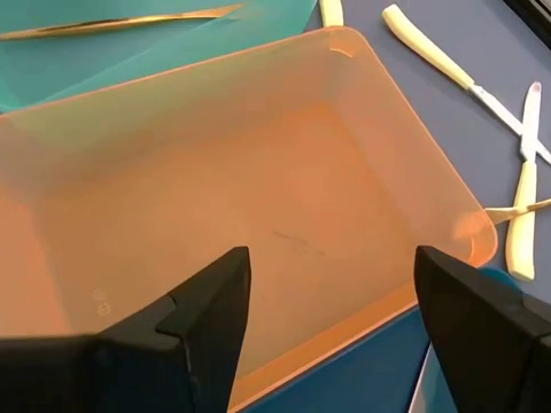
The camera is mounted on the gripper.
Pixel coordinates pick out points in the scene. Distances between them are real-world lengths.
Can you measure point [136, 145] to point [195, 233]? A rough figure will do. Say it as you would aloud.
Seven centimetres
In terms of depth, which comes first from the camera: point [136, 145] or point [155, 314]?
Point [155, 314]
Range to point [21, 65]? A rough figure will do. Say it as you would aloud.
Twenty-nine centimetres
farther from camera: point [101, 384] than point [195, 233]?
Nope
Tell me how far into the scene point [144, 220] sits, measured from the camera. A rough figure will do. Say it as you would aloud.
Twenty-six centimetres
